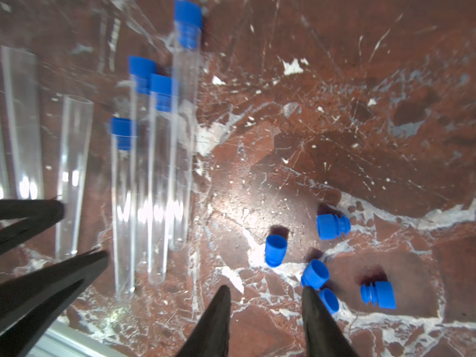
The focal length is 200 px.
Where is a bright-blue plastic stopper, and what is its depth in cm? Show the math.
Location: (333, 226)
Opposite edges: (317, 228), (350, 223)
Size in pixels = √((350 - 317)² + (228 - 223)²) = 33 px
Actual size ≈ 2.1 cm
Distance = focal length × actual size / size in pixels = 200 × 2.1 / 33 = 12.7 cm
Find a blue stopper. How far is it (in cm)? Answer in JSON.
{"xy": [276, 243], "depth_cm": 14.5}
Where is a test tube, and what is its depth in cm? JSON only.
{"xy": [78, 107], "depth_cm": 15.8}
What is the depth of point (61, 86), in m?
0.16
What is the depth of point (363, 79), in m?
0.12
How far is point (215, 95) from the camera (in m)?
0.14
